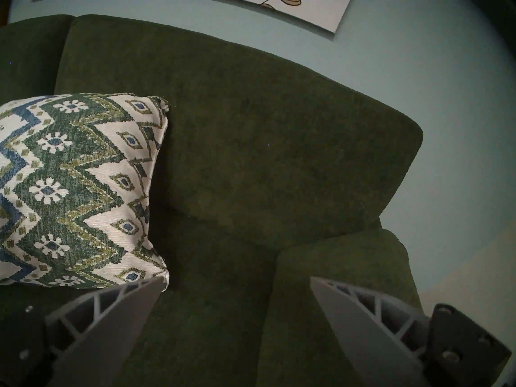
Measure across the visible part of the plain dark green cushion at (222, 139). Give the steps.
Actual size: about 43.7 cm
Endpoints: (191, 216), (259, 50)
Size in the image = sqrt((259 - 191)^2 + (216 - 50)^2) = 179 px
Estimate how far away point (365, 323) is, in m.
0.069
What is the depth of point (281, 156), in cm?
48.3
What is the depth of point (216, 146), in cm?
49.9
